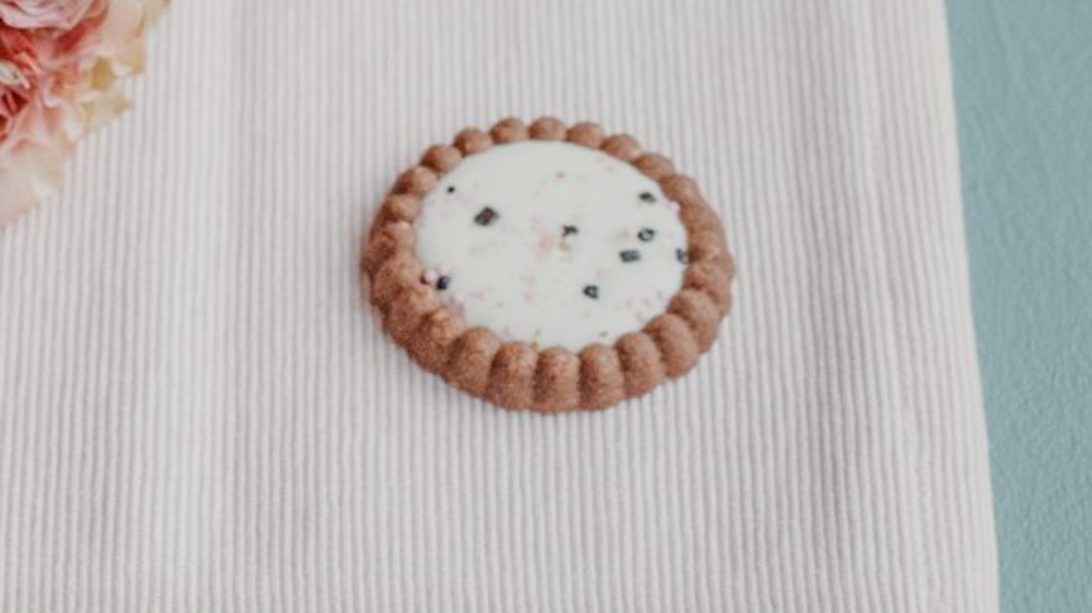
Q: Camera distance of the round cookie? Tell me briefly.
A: Depth: 0.534 metres.
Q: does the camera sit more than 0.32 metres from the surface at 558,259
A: yes
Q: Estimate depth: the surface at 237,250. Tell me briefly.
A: About 0.545 metres.
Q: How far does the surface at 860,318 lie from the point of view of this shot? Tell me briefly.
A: Estimated at 0.531 metres.
